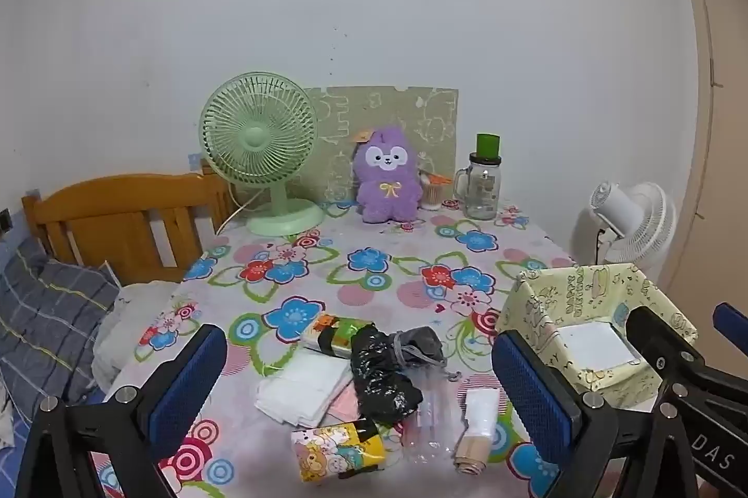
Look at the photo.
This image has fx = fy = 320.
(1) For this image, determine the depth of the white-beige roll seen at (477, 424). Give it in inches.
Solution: ~9.3 inches
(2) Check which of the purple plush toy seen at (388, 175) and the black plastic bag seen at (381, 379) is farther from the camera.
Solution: the purple plush toy
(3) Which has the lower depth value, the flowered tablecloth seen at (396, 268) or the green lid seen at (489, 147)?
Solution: the flowered tablecloth
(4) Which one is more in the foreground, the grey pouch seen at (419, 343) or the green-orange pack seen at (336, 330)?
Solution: the grey pouch
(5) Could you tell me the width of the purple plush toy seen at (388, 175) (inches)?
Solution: ~5.2 inches
